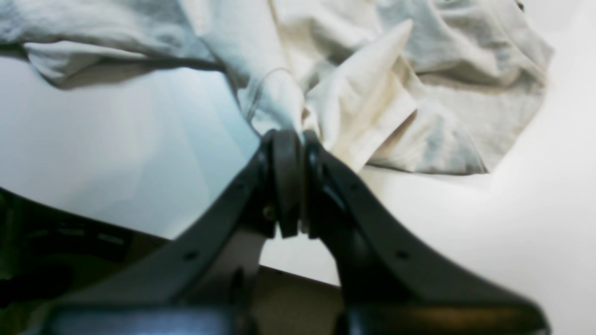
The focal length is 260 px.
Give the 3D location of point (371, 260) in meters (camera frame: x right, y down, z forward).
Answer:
(0.018, 0.022, 0.062)

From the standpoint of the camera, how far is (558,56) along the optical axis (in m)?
0.220

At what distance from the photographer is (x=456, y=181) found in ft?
0.679

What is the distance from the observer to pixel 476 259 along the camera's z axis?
0.202 metres

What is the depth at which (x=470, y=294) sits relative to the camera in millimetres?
48

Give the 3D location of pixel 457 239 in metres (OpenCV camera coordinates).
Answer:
(0.126, 0.057, 0.203)

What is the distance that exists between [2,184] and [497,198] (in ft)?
1.301

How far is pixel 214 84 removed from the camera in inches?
8.23

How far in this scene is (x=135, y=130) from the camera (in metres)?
0.204

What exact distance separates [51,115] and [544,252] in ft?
1.359

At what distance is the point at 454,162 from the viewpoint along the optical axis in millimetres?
194

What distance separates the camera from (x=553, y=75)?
219 millimetres

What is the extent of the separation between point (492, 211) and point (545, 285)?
72 millimetres

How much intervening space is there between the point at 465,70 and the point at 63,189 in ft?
1.064

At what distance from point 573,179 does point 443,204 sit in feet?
0.385

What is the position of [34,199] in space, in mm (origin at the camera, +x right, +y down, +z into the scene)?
(-207, 25, 197)

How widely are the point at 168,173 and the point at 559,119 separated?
330 mm

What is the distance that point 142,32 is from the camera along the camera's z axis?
190 mm
